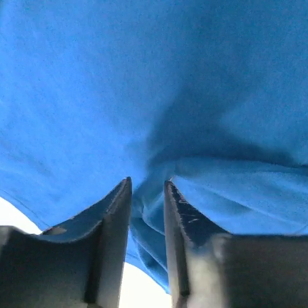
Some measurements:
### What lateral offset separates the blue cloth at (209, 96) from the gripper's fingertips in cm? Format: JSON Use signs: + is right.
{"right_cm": 3.6}

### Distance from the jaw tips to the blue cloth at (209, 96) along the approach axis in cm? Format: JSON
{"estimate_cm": 3.8}

